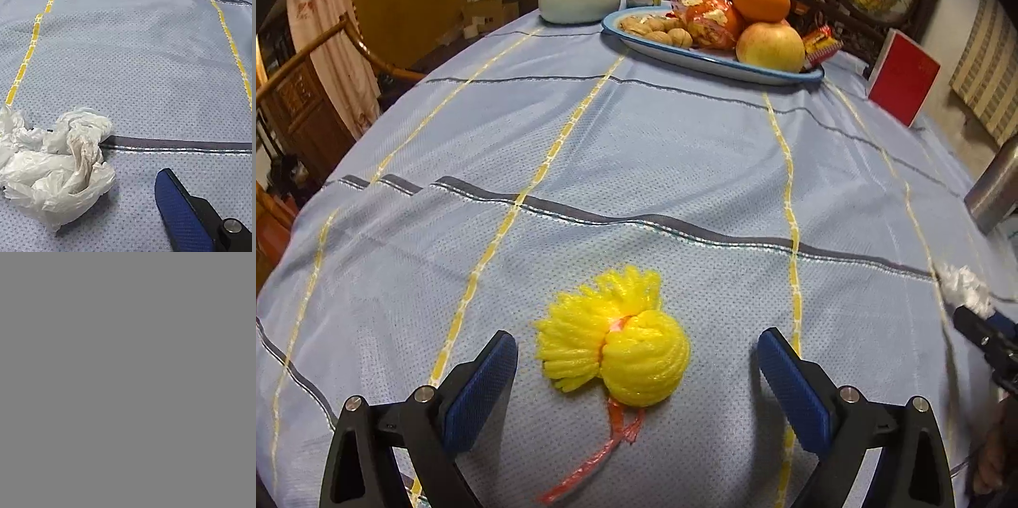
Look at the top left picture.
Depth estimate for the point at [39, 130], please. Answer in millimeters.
107 millimeters

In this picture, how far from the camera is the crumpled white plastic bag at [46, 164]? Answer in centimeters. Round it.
10 centimeters

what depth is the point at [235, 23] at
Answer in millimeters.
204 millimeters

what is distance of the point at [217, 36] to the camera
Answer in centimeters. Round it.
19 centimeters

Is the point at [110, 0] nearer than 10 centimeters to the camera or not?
no

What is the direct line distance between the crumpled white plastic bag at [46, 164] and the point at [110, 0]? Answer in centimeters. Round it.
17 centimeters

